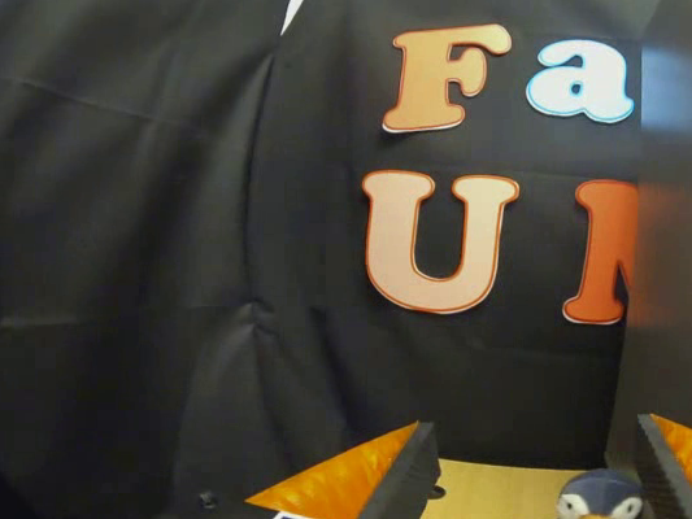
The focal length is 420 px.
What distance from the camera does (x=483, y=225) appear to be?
744 mm

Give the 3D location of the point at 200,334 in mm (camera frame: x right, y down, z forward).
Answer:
(-309, 164, 805)

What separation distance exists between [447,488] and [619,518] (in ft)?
1.28

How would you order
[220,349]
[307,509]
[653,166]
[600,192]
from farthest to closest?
[220,349] → [600,192] → [653,166] → [307,509]

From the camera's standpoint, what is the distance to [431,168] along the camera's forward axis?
0.80m

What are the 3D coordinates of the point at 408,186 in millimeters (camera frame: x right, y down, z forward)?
(120, -165, 812)

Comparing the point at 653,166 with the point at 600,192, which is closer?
the point at 653,166

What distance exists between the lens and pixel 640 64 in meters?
0.62

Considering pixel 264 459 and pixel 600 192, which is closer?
pixel 600 192

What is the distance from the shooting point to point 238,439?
82.1 cm

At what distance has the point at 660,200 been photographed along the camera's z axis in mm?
411

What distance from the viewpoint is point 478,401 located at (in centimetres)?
74.7

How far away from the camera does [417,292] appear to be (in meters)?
0.80

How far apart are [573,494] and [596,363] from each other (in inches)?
15.06

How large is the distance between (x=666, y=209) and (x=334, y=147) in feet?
2.25

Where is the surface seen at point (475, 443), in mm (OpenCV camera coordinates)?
(229, 435, 756)

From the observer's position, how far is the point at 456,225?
2.531 feet

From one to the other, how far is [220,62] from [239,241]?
0.45 metres

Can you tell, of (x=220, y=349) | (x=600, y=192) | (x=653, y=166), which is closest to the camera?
(x=653, y=166)

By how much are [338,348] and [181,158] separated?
551mm

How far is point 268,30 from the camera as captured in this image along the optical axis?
3.014ft

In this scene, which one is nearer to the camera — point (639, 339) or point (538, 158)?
point (639, 339)

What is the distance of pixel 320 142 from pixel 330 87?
15.1 centimetres
